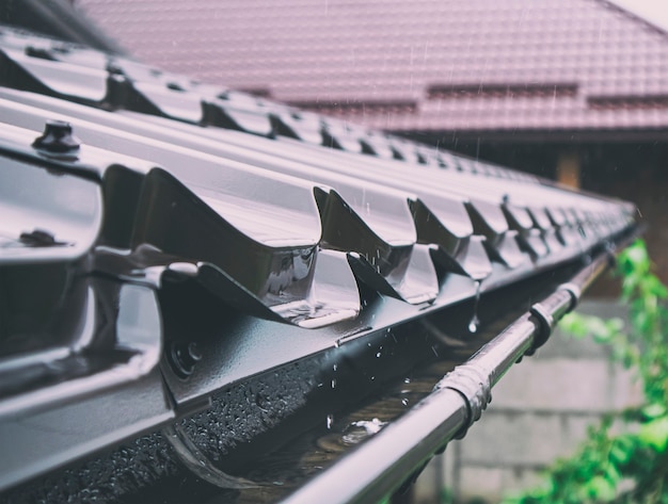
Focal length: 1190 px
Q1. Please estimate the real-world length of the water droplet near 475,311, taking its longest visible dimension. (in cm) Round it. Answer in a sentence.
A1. The span of the water droplet near 475,311 along its longest direction is 3 cm.

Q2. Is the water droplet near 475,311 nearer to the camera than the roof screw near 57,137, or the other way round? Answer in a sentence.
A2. The roof screw near 57,137 and the water droplet near 475,311 differ in depth, and the closer of them is the roof screw.

